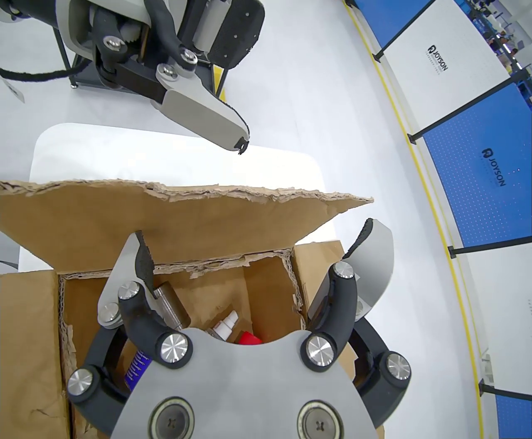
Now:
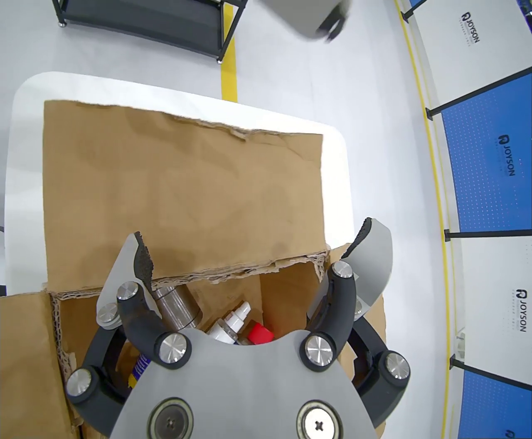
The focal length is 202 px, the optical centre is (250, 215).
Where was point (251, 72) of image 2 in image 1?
[241, 117]
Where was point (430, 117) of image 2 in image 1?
[413, 141]
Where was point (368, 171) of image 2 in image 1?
[360, 194]
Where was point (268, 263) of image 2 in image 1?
[238, 256]
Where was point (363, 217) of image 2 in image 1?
hidden
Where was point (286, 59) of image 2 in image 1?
[272, 104]
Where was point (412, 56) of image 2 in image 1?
[387, 90]
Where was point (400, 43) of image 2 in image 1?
[375, 81]
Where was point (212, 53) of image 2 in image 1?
hidden
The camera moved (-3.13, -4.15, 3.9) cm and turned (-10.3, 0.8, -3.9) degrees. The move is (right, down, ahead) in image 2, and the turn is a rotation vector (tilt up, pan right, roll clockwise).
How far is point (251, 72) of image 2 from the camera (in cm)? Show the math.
In image 1: (241, 117)
Lens distortion: too large to triangulate
Depth ≈ 119.3 cm
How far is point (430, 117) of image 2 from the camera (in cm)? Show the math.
In image 1: (413, 141)
Lens distortion: too large to triangulate
Depth ≈ 212.1 cm
